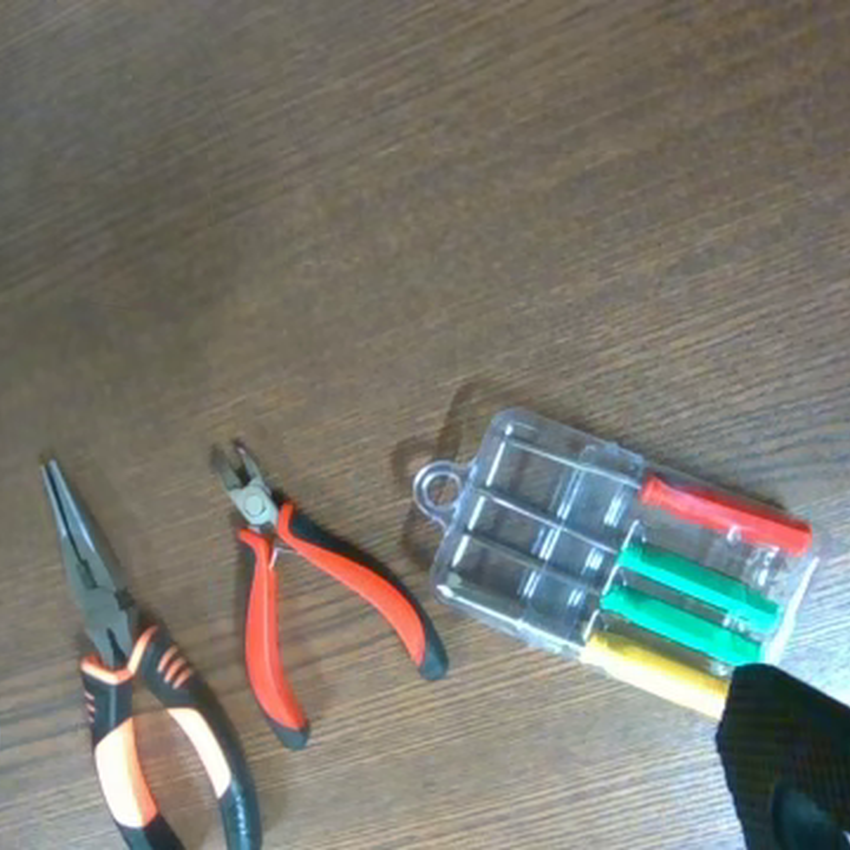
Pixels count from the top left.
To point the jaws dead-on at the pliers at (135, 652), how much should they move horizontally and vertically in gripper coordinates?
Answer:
left: 8 centimetres, down: 13 centimetres
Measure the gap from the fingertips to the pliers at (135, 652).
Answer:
approx. 21 centimetres
